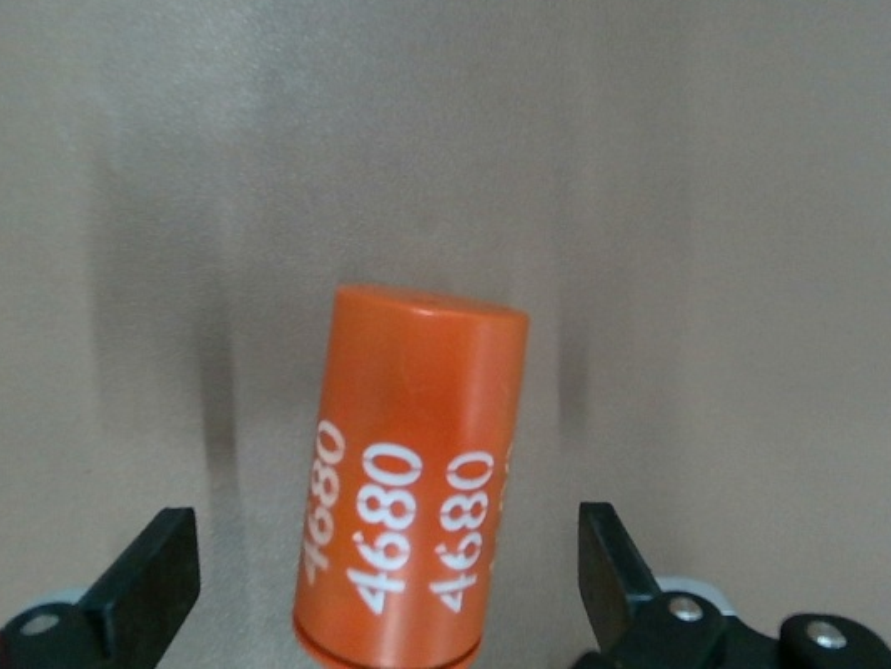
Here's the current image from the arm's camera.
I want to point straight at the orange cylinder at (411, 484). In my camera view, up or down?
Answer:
up
